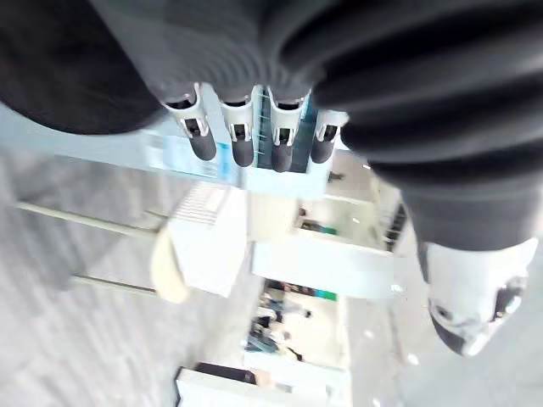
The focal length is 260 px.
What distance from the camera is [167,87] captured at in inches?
3.76

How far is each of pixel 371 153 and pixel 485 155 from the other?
2.4 cm

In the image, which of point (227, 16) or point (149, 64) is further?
point (149, 64)

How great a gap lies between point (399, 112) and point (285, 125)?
86mm

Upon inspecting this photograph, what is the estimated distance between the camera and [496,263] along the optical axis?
0.088 metres

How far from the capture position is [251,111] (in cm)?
12.6

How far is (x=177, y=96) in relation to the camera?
104mm

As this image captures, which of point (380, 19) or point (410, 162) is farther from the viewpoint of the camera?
point (410, 162)

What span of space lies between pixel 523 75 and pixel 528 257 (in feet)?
0.235

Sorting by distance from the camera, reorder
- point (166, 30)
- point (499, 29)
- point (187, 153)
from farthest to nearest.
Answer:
1. point (187, 153)
2. point (166, 30)
3. point (499, 29)

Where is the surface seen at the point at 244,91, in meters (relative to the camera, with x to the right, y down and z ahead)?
(-0.011, -0.042, 0.089)

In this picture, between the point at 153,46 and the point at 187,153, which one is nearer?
the point at 153,46

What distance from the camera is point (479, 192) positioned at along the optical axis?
6.1cm

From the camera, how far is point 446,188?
0.063m

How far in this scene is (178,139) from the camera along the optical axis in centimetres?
41.5

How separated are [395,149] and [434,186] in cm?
1.4

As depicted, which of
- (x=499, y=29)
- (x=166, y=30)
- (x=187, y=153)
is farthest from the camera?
(x=187, y=153)

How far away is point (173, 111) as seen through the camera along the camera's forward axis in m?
0.121

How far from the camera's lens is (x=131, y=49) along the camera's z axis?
0.077 metres

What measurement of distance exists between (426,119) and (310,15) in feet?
0.102

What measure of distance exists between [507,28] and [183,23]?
0.212 feet

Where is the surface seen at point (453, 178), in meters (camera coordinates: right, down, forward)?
(0.042, -0.008, 0.062)

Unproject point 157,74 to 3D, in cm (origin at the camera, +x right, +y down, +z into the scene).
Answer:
(-3.9, -4.5, 8.3)
